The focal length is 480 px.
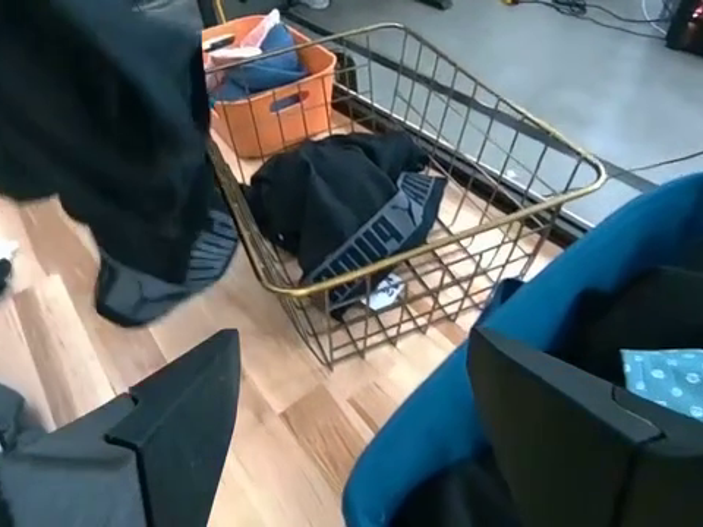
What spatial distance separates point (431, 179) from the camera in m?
0.432

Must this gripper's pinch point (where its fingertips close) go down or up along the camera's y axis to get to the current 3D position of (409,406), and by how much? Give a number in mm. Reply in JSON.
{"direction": "down", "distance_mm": 38}

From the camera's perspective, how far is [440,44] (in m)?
2.713

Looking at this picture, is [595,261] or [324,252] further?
[324,252]

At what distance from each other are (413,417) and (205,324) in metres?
0.241

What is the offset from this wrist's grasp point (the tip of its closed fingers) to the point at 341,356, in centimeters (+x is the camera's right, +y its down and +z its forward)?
(-1.0, 5.1, 24.9)

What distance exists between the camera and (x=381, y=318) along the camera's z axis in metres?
0.384

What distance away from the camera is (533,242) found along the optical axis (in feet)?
1.425

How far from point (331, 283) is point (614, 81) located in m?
2.609

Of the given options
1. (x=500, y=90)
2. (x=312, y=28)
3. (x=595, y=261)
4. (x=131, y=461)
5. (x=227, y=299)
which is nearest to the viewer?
(x=131, y=461)

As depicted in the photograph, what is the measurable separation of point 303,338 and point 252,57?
1.063ft

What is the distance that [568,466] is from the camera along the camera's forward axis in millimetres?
73

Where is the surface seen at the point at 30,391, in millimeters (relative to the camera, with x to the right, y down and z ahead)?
(-249, 99, 348)

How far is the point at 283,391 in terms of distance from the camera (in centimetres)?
34.3

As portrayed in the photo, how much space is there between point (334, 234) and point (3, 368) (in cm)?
28.9

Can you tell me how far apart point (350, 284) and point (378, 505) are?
19.6 centimetres

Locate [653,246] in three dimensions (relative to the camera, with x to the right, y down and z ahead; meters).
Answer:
(0.172, -0.010, 0.283)

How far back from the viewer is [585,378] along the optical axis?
3.21 inches

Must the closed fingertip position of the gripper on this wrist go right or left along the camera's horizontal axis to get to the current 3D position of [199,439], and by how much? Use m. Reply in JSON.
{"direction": "left", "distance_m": 0.028}

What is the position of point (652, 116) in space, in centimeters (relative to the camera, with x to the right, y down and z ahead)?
(129.3, -63.5, 213.5)

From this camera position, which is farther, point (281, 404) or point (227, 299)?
point (227, 299)

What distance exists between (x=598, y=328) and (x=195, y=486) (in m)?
0.232

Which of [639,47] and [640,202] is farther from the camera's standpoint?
[639,47]

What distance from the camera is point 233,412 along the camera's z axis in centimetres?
9.7

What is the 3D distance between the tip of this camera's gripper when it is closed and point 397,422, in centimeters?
9.1

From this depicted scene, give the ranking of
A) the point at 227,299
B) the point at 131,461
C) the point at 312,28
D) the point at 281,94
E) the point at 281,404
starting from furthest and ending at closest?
the point at 312,28 > the point at 281,94 > the point at 227,299 > the point at 281,404 > the point at 131,461

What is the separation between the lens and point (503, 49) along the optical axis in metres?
2.645
